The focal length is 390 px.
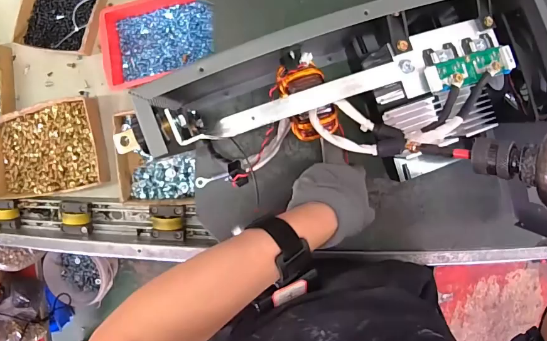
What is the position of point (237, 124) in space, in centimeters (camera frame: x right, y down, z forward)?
(-3.2, -4.2, 34.8)

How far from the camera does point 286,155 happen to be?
0.514 meters

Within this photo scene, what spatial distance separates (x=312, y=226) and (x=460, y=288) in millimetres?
388

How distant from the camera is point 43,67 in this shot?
0.583 metres

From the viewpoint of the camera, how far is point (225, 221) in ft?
1.728

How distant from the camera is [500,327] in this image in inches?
23.14

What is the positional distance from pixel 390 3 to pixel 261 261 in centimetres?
24.6

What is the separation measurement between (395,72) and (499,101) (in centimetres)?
18.3

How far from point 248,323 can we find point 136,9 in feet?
1.603

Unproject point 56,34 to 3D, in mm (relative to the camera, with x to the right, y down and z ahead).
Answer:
(-360, -243, 559)

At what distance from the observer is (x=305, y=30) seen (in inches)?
11.85

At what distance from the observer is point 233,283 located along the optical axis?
0.995 ft

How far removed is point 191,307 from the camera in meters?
0.277

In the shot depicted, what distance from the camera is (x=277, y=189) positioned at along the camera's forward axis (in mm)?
522

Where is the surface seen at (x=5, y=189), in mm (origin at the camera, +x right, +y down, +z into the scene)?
(-483, 30, 580)

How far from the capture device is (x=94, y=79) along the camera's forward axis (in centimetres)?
58.8
